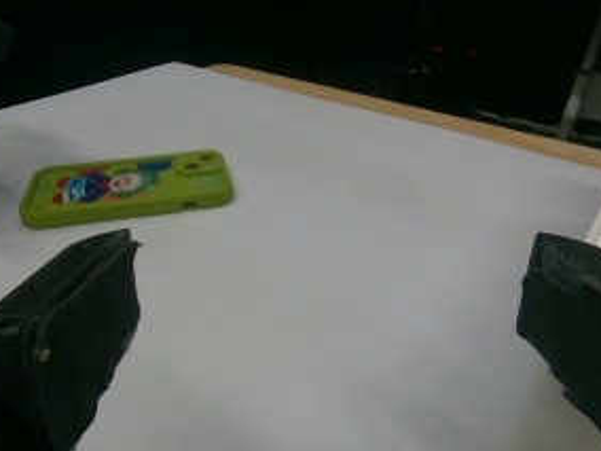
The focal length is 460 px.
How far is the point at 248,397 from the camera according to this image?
0.673 feet

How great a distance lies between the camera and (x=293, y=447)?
0.610 feet

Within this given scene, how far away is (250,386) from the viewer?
0.210 m

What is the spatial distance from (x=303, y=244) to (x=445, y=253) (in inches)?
3.57

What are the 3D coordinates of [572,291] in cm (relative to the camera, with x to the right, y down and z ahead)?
(4.6, 1.1, 8.0)

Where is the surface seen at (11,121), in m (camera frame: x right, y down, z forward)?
(-0.310, -0.111, 0.477)

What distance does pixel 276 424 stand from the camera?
0.194 metres

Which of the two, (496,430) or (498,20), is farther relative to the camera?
(498,20)

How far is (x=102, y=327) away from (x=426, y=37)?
211.3cm

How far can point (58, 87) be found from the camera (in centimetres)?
111.6

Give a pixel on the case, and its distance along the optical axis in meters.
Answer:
(128, 189), 0.336 meters

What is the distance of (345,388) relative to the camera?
21.1 centimetres

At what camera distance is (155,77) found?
0.610 m

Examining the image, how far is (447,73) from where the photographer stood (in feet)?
6.521

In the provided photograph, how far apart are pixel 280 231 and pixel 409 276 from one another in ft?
0.297

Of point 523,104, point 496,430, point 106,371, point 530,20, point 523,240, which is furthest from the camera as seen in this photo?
point 523,104

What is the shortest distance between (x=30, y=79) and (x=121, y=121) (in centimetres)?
73.9

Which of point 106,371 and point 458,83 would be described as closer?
point 106,371
